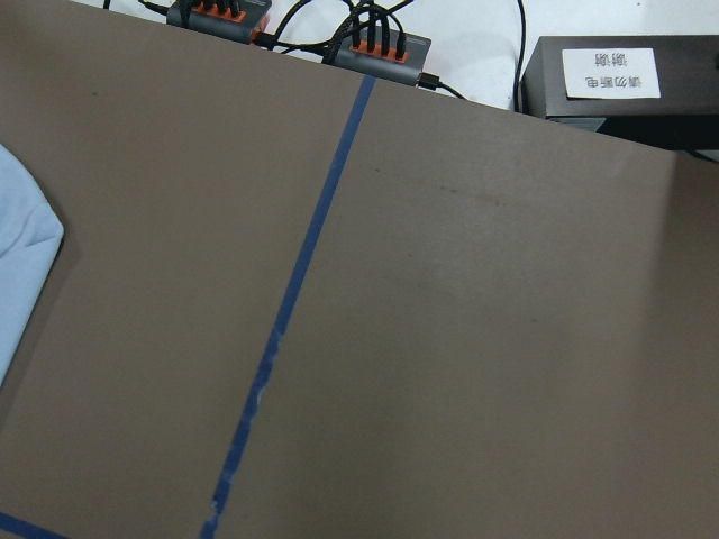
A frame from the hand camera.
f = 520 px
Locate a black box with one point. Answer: x=630, y=79
